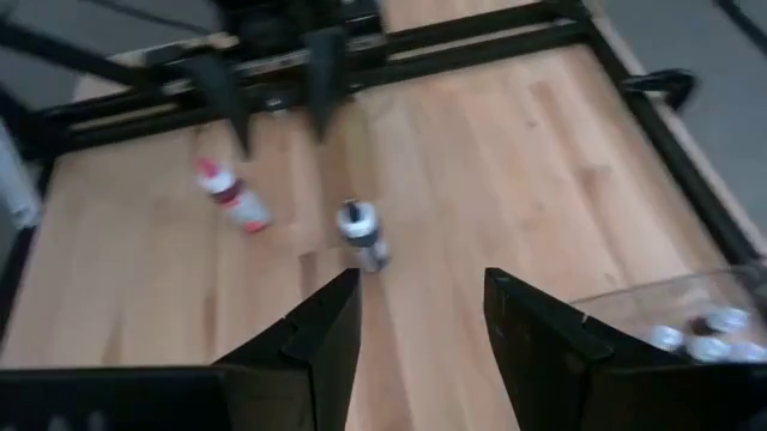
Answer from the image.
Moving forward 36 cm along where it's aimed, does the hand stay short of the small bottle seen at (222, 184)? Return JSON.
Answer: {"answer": false}
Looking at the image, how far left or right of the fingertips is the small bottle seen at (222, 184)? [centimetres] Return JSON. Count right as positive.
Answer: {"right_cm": -16.7}
